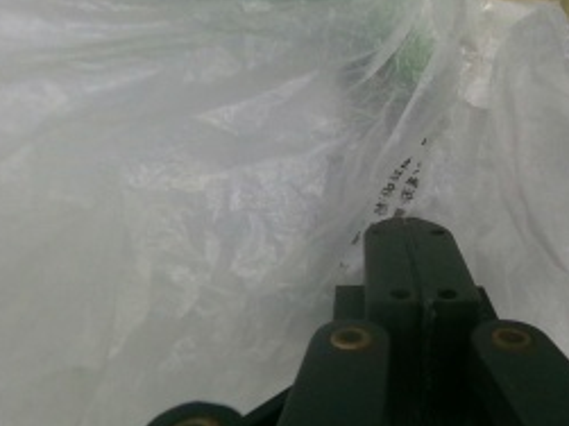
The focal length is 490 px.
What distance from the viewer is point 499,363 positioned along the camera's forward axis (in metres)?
0.061

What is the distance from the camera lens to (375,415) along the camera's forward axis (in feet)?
0.182

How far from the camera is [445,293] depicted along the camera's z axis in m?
0.077

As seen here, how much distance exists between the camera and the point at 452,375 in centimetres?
7.4

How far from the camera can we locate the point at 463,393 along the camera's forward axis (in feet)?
0.242

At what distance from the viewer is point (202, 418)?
0.203ft

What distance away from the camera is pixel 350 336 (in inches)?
2.75

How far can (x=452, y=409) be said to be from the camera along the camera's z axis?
0.075 meters

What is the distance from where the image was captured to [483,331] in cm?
6.8
